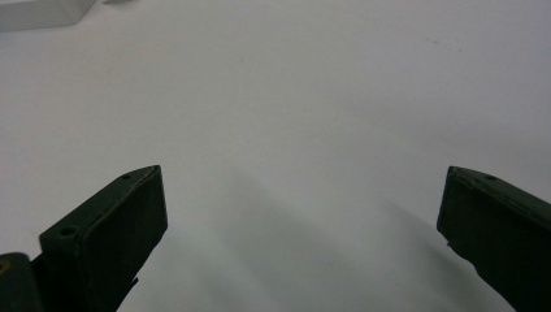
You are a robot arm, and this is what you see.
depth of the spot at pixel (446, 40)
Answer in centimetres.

17.1

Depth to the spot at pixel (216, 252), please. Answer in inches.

4.8

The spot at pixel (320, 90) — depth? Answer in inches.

6.4

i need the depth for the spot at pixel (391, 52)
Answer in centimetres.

17.2

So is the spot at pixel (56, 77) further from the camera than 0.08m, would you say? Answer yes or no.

Yes

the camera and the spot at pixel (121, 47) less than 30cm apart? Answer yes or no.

Yes

